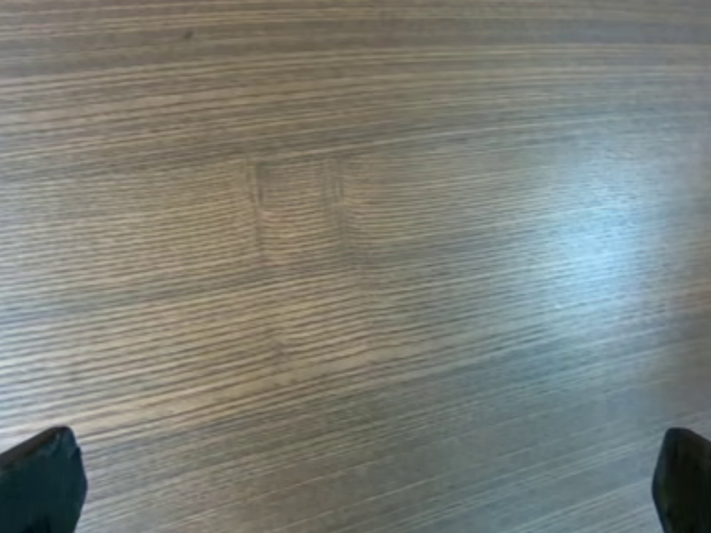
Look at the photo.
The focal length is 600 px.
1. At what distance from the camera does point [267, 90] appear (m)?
roughly 0.256 meters
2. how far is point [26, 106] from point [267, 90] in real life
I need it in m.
roughly 0.093 meters
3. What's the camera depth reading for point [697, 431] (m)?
roughly 0.319 meters
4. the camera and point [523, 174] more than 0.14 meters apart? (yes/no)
yes
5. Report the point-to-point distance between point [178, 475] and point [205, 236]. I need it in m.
roughly 0.094 meters
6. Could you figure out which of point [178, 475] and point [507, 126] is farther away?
point [507, 126]
